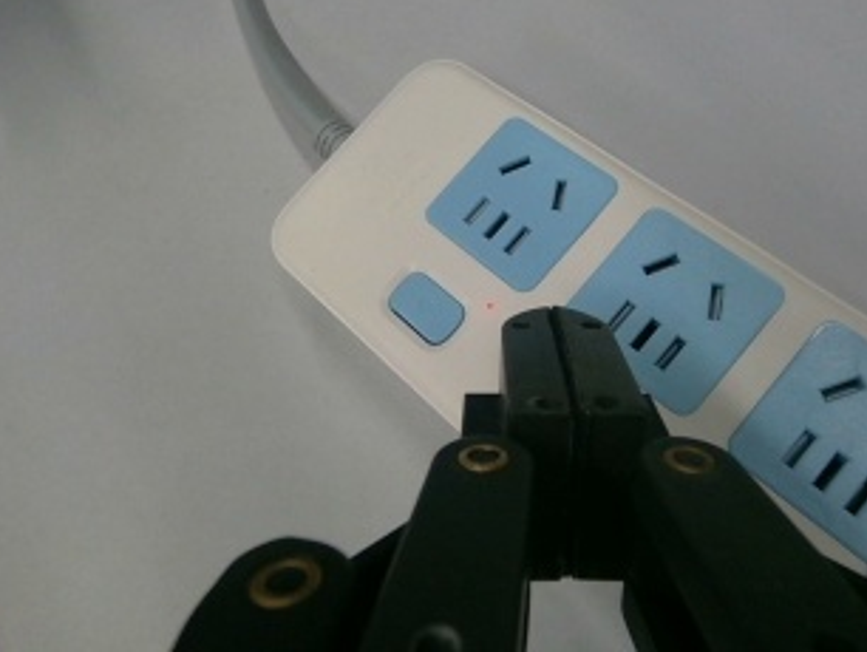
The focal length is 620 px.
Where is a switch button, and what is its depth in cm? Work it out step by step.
Location: (429, 310)
Edges: (408, 328), (443, 290)
Apparent size = √((443 − 408)² + (328 − 290)²) = 52 px
True size ≈ 1.2 cm
Distance = focal length × true size ÷ apparent size = 620 × 1.2 ÷ 52 = 14.3 cm
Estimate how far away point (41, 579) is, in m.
0.17
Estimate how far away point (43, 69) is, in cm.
24.3
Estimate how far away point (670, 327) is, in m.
0.13
